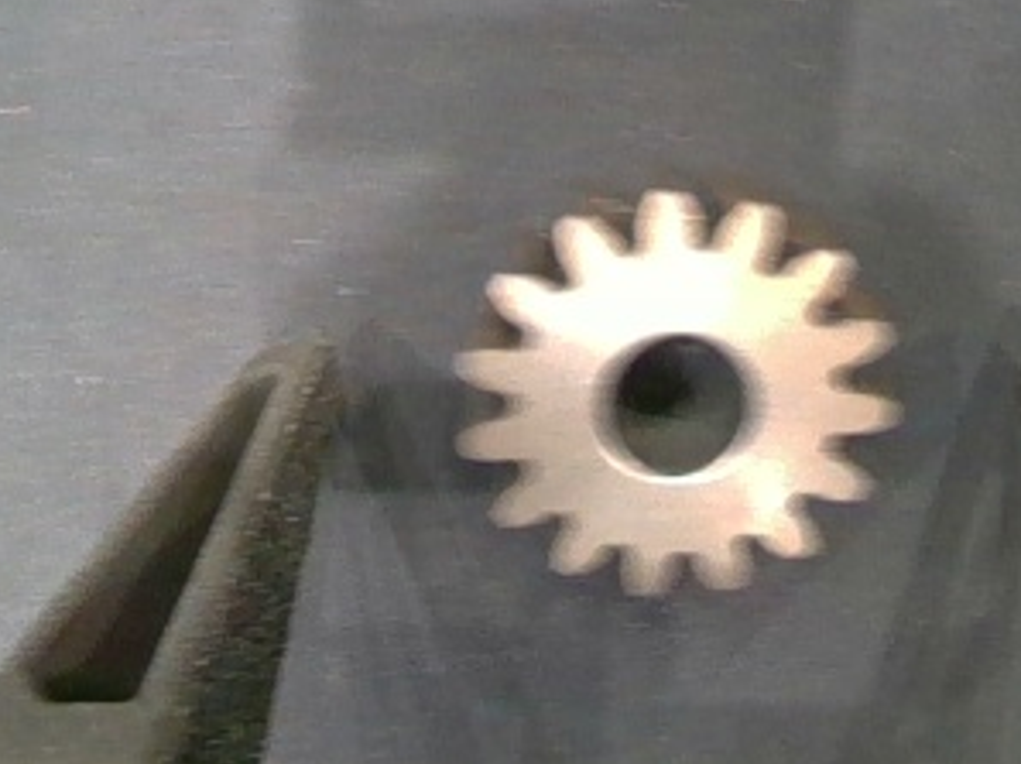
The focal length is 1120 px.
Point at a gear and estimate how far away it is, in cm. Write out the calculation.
Position in the image: (680, 303)
Edges: (668, 192), (683, 555)
Size in pixels = √((683 − 668)² + (555 − 192)²) = 363 px
Physical size ≈ 3.8 cm
Depth = focal length × physical size ÷ size in pixels = 1120 × 3.8 ÷ 363 = 11.7 cm
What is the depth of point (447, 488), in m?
0.14
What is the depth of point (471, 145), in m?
0.12
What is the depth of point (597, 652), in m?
0.15
